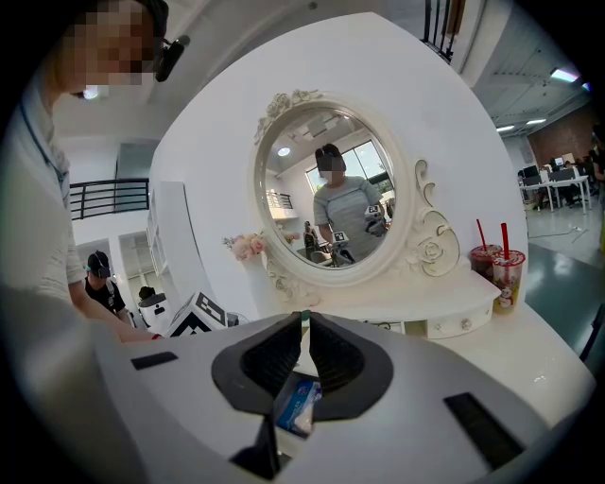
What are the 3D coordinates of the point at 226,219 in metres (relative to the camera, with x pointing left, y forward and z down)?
(0.420, 0.706, -0.123)

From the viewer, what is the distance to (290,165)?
19.72 inches

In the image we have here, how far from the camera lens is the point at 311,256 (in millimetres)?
515

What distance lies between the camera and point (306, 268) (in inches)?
19.53

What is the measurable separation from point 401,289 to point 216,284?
110.1 cm

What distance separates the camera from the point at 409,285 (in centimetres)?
34.5

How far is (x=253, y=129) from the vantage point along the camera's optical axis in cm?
50.2

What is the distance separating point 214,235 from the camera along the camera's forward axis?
807 millimetres

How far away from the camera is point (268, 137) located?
476mm

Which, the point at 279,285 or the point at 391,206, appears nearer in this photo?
the point at 391,206

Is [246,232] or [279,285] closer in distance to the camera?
[279,285]

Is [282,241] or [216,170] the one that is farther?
[216,170]

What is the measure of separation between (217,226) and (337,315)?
781mm

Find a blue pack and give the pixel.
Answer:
[296,403]

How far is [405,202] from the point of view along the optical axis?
31.8 centimetres

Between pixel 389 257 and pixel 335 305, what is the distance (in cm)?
23.1

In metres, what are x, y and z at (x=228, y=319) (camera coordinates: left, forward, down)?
(0.120, 0.194, 0.121)

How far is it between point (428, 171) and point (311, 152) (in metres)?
0.372
